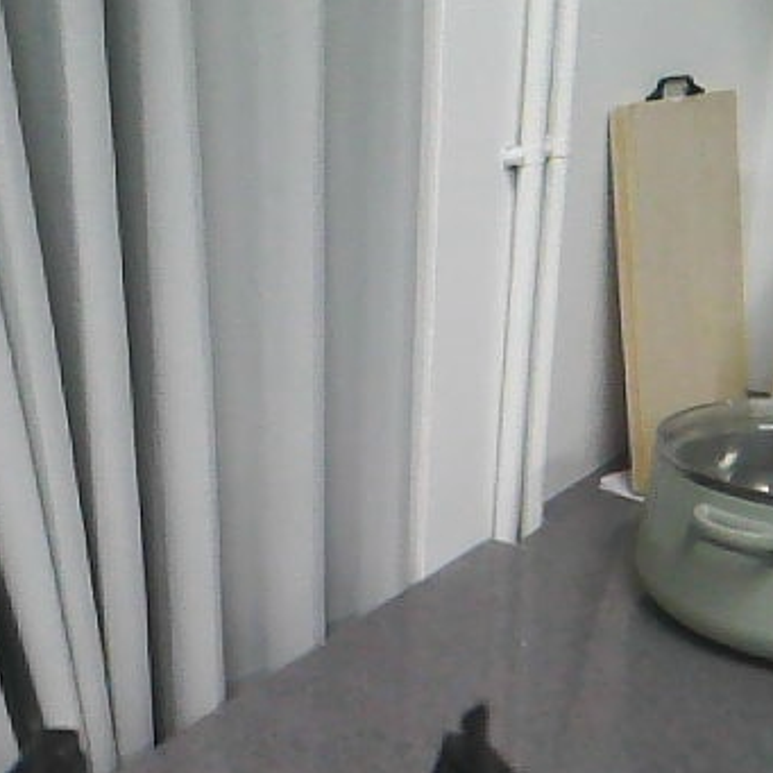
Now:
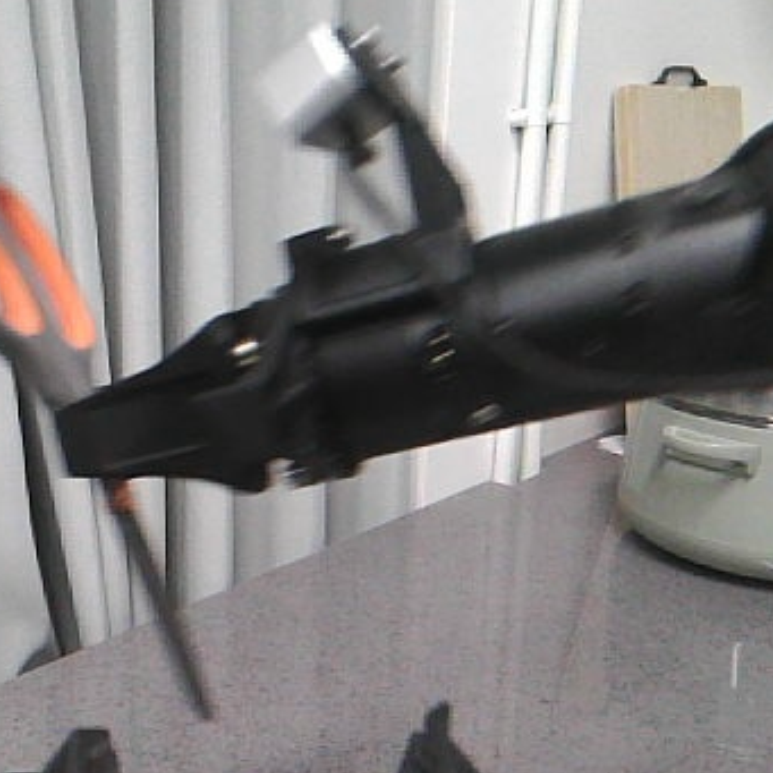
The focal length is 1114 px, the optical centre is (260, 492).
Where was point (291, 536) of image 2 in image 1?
[287, 629]
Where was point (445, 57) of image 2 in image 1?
[432, 97]
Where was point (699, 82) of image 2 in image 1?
[695, 91]
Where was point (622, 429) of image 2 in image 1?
[625, 463]
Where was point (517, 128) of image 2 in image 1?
[513, 167]
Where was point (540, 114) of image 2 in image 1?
[538, 150]
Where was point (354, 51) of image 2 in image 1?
moved
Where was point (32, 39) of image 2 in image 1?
out of view
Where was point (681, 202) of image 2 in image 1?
moved
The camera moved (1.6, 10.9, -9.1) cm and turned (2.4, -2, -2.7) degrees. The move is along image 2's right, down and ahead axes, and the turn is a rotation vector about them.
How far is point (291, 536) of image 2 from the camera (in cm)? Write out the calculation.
Match in image 1: (287, 629)
Lens distortion: small
Corrected for the turn = (287, 629) rotated by (-2.4, 2, 2.7) degrees = (319, 679)
Shift in y = 679 − 536 = 143 px
Pixels from centre = 679 − 492 = 187 px
Depth = (focal length × move down − pixels from centre × move ahead) / shift = (1114 × 10.9 − 187 × (-9.1)) / 143 = (12142.6 − (-1701.7)) / 143 = 13844.3 / 143 = 96.8 cm
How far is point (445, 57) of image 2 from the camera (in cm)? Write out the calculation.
Match in image 1: (432, 97)
Lens distortion: small
Corrected for the turn = (432, 97) rotated by (-2.4, 2, 2.7) degrees = (487, 156)
Shift in y = 156 − 57 = 99 px
Pixels from centre = 156 − 492 = -336 px
Depth = (focal length × move down − pixels from centre × move ahead) / shift = (1114 × 10.9 − (-336) × (-9.1)) / 99 = (12142.6 − 3057.6) / 99 = 9085 / 99 = 91.8 cm
